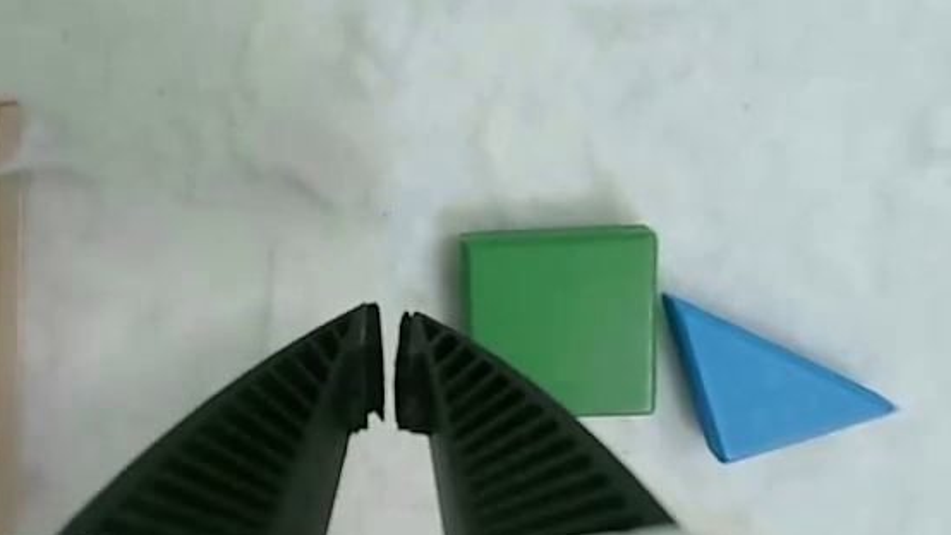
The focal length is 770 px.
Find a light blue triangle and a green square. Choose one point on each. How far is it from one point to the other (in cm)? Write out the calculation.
Light blue triangle: pixel (763, 379), depth ~ 14.8 cm
Green square: pixel (560, 321), depth ~ 14.3 cm
Difference across the image ~ 4.1 cm
Depth difference = 14.8 - 14.3 = 0.5 cm
Straight-line distance = sqrt(difference across the image**2 + depth difference**2) = sqrt(4.1**2 + 0.5**2) = 4.1 cm
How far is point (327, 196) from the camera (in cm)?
14.7
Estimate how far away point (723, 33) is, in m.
0.141
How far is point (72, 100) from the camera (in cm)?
14.4
